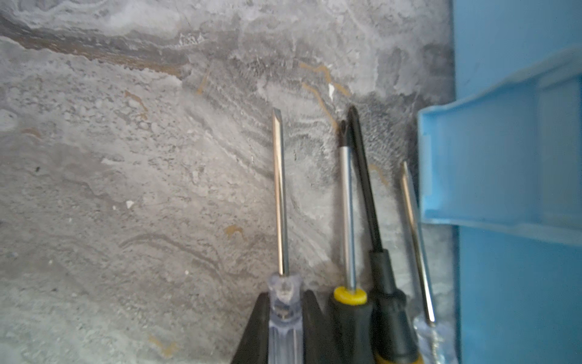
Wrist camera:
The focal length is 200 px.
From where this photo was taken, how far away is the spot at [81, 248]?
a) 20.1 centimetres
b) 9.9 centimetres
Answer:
b
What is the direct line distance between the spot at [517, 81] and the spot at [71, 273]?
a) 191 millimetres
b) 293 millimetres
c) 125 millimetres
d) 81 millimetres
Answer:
a
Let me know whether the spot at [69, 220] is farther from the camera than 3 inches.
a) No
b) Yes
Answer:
b
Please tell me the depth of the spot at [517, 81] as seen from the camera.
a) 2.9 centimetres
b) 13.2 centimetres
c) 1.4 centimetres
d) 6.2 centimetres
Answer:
d
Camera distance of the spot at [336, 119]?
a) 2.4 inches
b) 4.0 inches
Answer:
b
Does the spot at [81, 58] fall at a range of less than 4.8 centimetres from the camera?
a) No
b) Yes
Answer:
a
